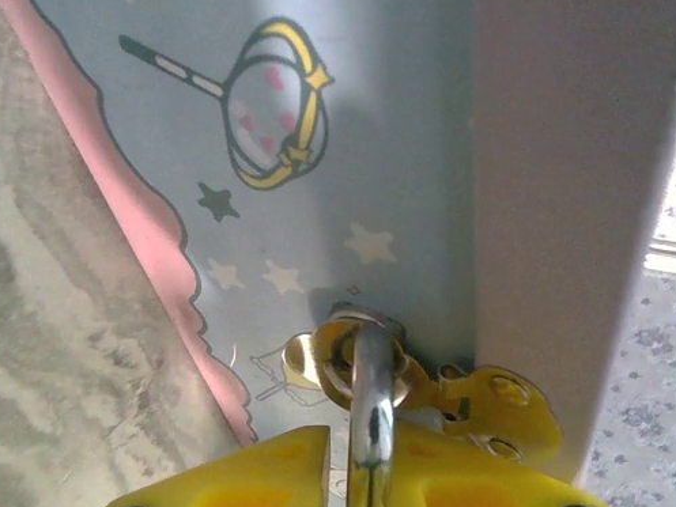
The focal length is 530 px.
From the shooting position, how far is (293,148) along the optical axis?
64 mm

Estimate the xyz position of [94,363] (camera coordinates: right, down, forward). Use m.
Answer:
(-0.043, 0.019, 0.093)

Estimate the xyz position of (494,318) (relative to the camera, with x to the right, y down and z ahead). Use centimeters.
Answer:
(1.9, 0.8, 6.6)

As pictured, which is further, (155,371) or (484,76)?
(155,371)

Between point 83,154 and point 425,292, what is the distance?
55 mm

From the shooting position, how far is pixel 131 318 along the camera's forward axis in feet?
0.324

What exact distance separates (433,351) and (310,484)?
0.025m

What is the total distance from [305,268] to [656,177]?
47 millimetres

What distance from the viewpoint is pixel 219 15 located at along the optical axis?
5.6 cm

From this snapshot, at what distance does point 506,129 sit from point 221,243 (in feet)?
0.158

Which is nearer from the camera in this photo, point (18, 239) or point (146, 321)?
point (18, 239)

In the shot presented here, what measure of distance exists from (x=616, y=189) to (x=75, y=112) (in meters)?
0.069

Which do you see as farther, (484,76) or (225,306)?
(225,306)

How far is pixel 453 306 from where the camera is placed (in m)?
0.070

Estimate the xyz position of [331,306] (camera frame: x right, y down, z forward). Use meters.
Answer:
(-0.001, 0.008, 0.083)

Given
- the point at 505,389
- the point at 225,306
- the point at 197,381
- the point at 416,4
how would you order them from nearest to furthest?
the point at 416,4
the point at 505,389
the point at 225,306
the point at 197,381

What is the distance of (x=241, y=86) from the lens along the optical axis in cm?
6.1

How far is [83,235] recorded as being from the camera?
0.085 m

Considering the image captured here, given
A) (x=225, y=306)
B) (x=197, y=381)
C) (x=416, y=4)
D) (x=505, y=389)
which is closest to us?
(x=416, y=4)

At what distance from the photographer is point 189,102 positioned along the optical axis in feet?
0.214

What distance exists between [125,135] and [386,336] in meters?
0.047

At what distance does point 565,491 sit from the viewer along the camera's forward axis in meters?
0.065

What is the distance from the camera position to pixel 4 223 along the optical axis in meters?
0.073
